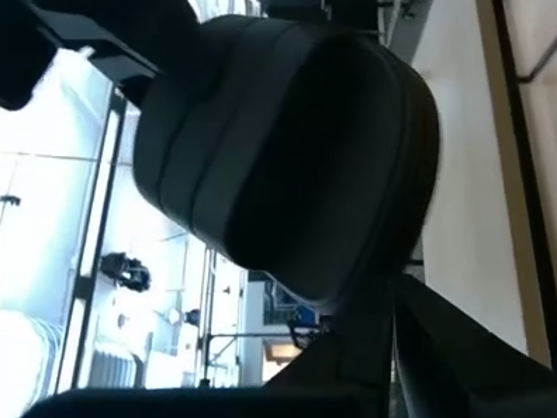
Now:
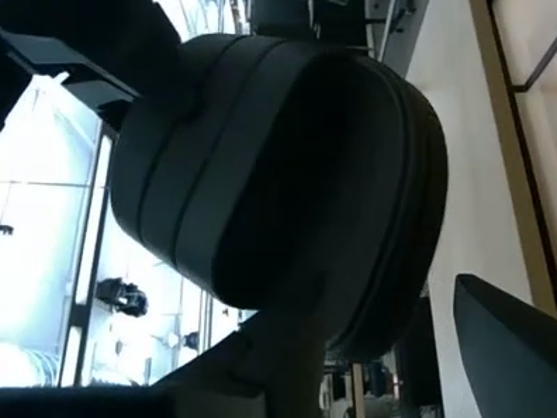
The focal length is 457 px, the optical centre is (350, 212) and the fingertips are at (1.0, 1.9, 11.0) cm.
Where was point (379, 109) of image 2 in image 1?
[379, 91]
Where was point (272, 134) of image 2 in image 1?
[280, 115]
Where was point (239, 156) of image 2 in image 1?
[250, 135]
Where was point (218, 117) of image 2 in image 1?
[232, 98]
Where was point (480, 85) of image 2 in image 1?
[479, 76]
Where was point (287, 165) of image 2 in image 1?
[293, 144]
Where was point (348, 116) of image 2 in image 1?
[349, 102]
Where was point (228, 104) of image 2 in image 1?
[241, 87]
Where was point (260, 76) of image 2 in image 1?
[274, 57]
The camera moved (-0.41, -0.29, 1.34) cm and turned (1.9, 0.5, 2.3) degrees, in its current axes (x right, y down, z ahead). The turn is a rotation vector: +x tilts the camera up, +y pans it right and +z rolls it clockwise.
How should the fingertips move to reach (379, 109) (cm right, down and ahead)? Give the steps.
In image 1: (379, 91)
Lens distortion: small
Without the rotation = (379, 91) rotated by (-1.9, -0.5, -2.3) degrees = (370, 106)
Parallax in x = 370 - 379 = -9 px, too small to triangulate
Depth: about 14.8 cm
Right of the camera = (x - centre x) * depth / focal length = (379 - 350) * 14.8 / 457 = 0.9 cm
Down from the camera = (y - centre y) * depth / focal length = (109 - 212) * 14.8 / 457 = -3.3 cm
Offset = (right, down, depth) - fingertips = (0.9, -3.3, 14.8) - (1.0, 1.9, 11.0) = (-0.1, -5.2, 3.8) cm
Between the fingers? no
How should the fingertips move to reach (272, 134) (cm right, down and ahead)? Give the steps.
In image 1: (280, 115)
Lens distortion: small
Without the rotation = (280, 115) rotated by (-1.9, -0.5, -2.3) degrees = (273, 134)
Parallax in x = 273 - 272 = 1 px, too small to triangulate
Depth: about 15.2 cm
Right of the camera = (x - centre x) * depth / focal length = (272 - 350) * 15.2 / 457 = -2.6 cm
Down from the camera = (y - centre y) * depth / focal length = (134 - 212) * 15.2 / 457 = -2.6 cm
Offset = (right, down, depth) - fingertips = (-2.6, -2.6, 15.2) - (1.0, 1.9, 11.0) = (-3.6, -4.5, 4.2) cm
Between the fingers? no
